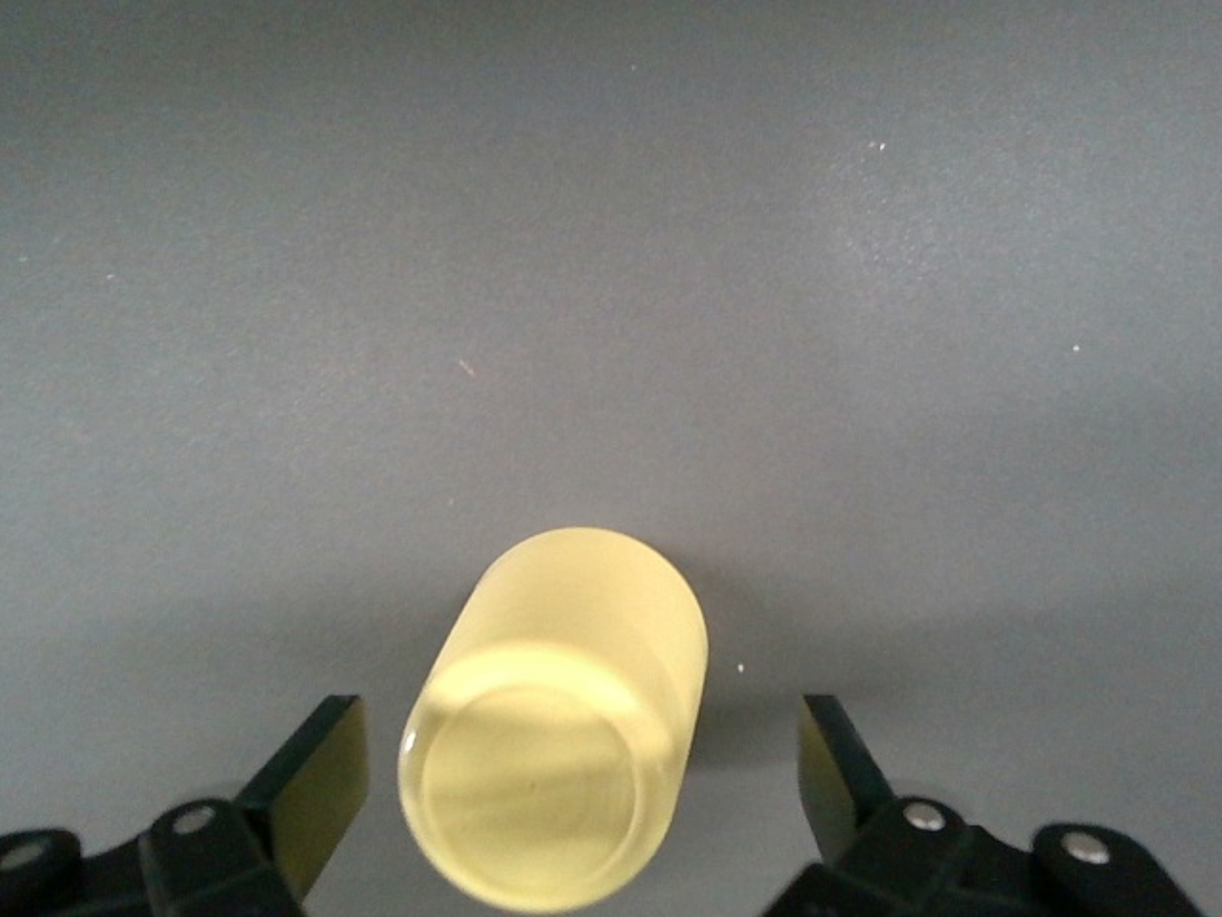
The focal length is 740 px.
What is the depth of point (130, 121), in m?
0.222
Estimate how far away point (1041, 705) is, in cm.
22.4
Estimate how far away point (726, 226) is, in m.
0.216
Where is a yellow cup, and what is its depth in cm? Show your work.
Pixel: (545, 746)
Edges: (425, 686), (686, 752)
Span in pixels = sqrt((686 - 425)**2 + (752 - 686)**2) = 269 px
True span ~ 5.5 cm
Depth = focal length * true span / span in pixels = 740 * 5.5 / 269 = 15.1 cm
